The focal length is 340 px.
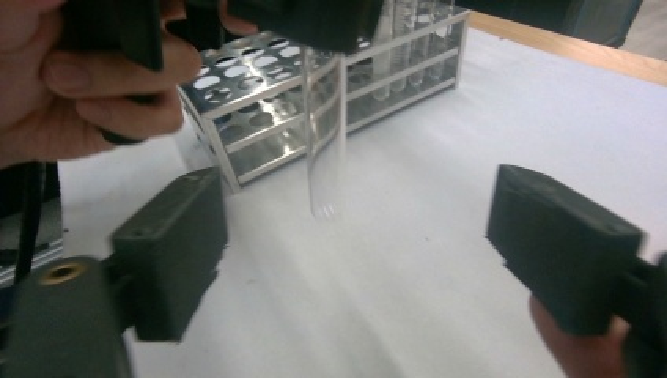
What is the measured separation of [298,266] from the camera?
214 mm

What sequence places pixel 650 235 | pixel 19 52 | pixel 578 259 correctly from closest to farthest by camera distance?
pixel 578 259 < pixel 19 52 < pixel 650 235

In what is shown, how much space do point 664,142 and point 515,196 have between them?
0.271m

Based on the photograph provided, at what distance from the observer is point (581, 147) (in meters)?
0.263

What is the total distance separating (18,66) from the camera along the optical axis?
13.2 cm

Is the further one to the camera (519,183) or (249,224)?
(249,224)

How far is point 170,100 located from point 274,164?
114mm

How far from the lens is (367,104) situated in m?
0.302

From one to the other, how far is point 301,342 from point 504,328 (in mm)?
105

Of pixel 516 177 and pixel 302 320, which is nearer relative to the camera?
pixel 516 177

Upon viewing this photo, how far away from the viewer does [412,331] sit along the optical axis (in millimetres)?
178

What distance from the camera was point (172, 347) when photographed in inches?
7.30

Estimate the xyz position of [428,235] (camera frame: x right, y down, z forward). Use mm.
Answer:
(62, 30, 220)

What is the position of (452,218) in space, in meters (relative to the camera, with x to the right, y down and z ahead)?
(0.080, 0.020, 0.228)

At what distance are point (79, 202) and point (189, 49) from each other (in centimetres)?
21.2

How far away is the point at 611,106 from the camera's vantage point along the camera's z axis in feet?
0.971

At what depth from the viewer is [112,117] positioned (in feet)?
0.500
